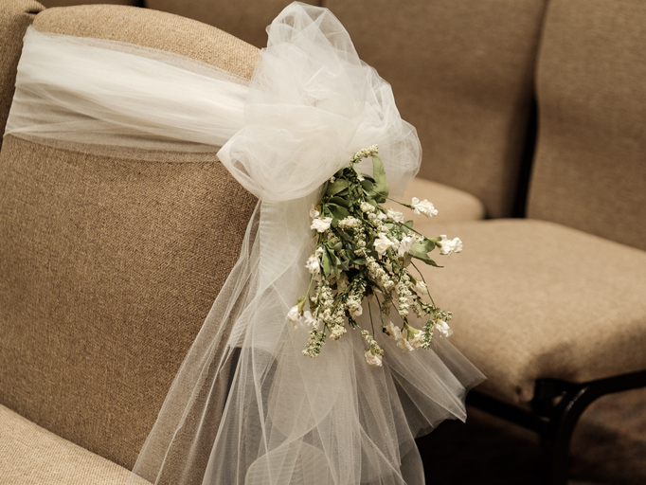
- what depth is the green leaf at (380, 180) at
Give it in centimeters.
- Its depth is about 135.0 cm.
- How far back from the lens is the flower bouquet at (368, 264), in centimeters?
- The depth is 128.8 cm.
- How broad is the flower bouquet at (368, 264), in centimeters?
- Around 19.5 cm across.
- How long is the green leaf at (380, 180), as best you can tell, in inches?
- Approximately 2.4 in.
